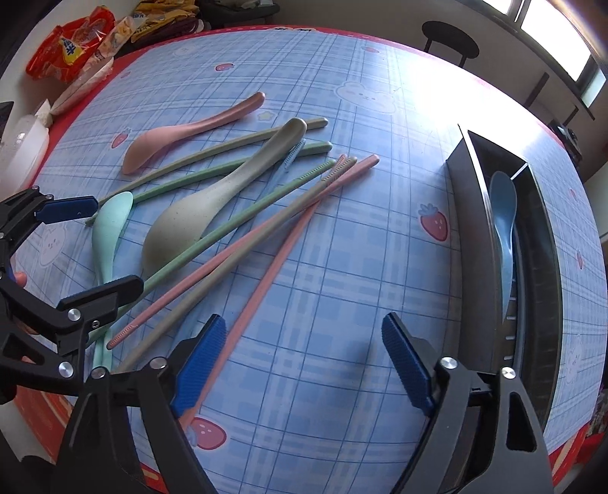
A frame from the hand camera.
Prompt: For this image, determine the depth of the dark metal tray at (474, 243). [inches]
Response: The camera sees the dark metal tray at (474, 243) at a depth of 4.8 inches.

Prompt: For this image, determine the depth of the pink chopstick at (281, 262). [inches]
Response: The camera sees the pink chopstick at (281, 262) at a depth of 5.4 inches.

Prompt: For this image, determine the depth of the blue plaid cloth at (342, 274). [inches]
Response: The camera sees the blue plaid cloth at (342, 274) at a depth of 5.3 inches.

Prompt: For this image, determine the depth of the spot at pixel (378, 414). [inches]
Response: The camera sees the spot at pixel (378, 414) at a depth of 4.2 inches.

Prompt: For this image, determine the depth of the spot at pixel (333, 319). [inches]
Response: The camera sees the spot at pixel (333, 319) at a depth of 5.0 inches.

